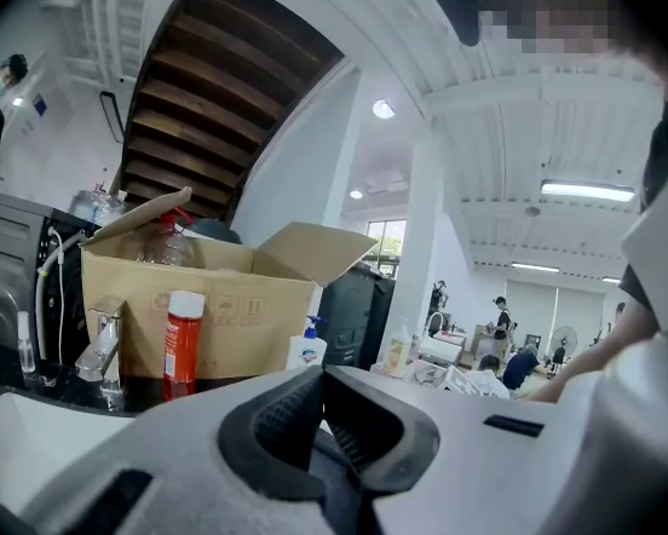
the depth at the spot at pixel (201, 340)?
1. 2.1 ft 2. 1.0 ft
2.
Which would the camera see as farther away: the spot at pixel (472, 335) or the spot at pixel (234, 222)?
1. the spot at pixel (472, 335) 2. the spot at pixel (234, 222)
1.
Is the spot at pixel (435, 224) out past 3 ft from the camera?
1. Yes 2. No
1.
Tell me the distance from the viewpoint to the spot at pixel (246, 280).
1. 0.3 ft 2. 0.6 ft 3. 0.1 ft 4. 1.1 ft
4.
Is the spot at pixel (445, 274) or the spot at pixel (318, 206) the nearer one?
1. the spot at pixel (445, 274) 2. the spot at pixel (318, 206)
2.
